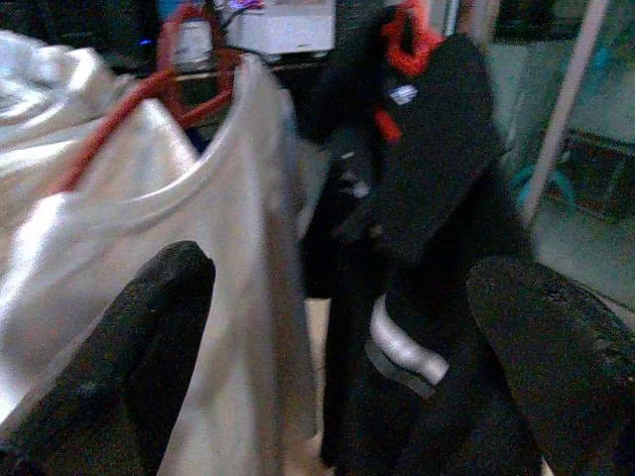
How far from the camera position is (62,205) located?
167mm

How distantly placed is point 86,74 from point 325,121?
0.578 feet

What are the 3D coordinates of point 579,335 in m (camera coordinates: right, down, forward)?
(0.042, 0.017, 0.065)

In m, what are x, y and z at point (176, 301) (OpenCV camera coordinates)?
(-0.028, 0.013, 0.077)

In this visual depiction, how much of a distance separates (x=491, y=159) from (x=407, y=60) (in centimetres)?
12.1

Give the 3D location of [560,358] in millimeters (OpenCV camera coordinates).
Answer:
(42, 22, 70)

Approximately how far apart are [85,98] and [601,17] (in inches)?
43.02

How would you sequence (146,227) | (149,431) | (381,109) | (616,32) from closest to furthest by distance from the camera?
(149,431), (146,227), (381,109), (616,32)

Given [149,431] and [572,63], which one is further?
[572,63]

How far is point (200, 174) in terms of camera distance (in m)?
0.233

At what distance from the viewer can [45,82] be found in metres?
0.257

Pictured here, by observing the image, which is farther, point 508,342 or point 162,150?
point 162,150

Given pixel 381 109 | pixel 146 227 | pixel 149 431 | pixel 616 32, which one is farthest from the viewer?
pixel 616 32

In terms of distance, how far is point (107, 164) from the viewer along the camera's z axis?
219 mm

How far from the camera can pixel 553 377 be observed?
72 mm

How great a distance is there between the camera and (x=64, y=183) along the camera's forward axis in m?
0.186

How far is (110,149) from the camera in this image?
0.220 metres

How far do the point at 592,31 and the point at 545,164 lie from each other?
32.3 cm

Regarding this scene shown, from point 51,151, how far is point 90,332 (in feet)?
0.699

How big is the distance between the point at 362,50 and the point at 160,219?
0.594 ft

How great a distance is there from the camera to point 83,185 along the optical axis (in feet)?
0.661

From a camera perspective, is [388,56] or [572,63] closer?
[388,56]

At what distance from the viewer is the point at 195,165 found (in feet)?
0.762
